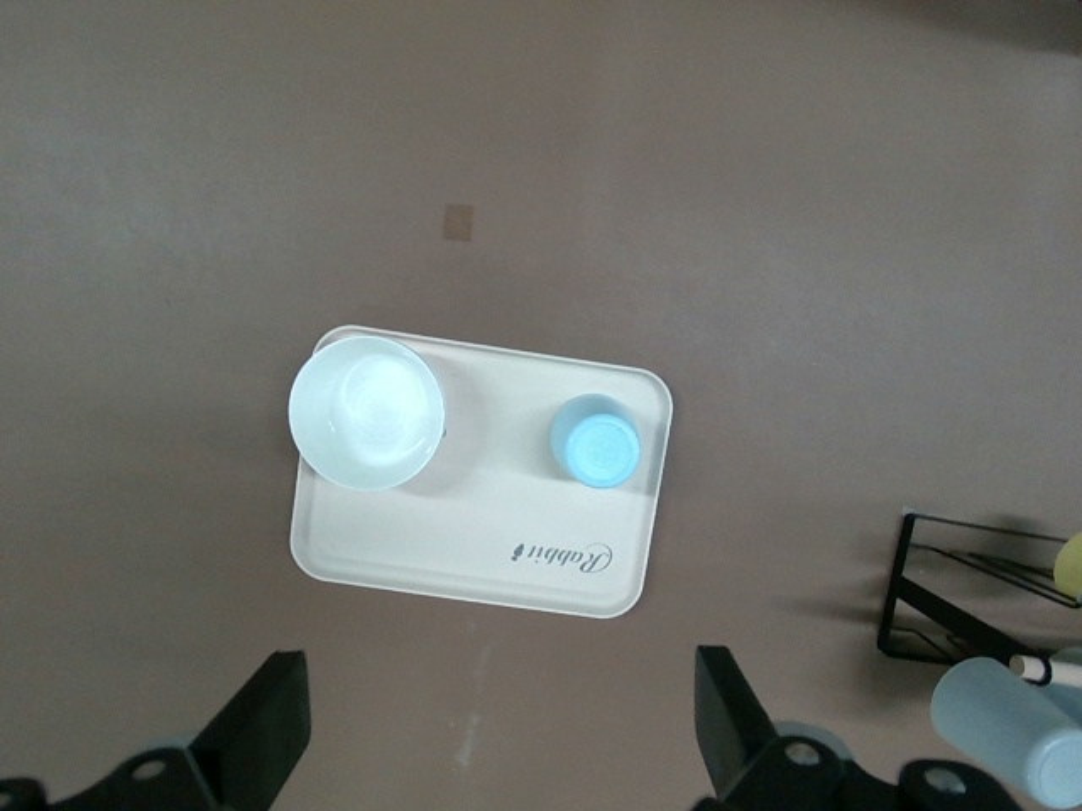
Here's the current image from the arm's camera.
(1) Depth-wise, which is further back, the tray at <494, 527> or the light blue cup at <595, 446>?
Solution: the tray
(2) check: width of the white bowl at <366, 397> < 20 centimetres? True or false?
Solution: true
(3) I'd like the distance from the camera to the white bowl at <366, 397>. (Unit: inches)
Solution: 21.4 inches
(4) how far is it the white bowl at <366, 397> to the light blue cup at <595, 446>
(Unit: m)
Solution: 0.199 metres
